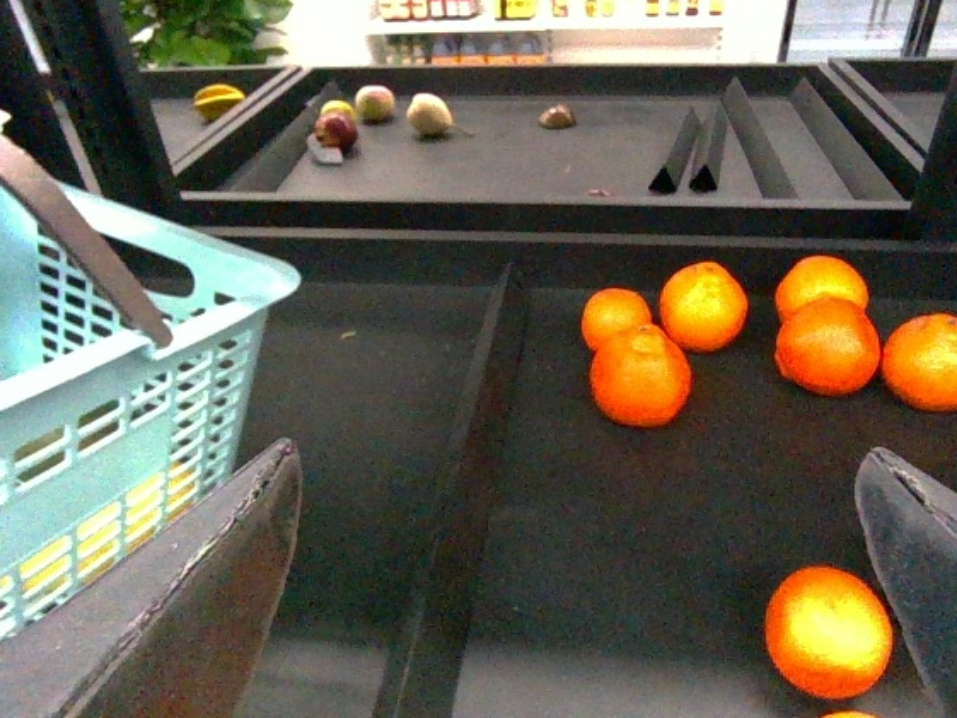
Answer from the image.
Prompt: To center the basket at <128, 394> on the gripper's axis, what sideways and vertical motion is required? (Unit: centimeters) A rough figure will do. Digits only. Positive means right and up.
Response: [-20, -13]

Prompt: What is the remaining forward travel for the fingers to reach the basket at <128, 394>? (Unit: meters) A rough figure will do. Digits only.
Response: 0.19

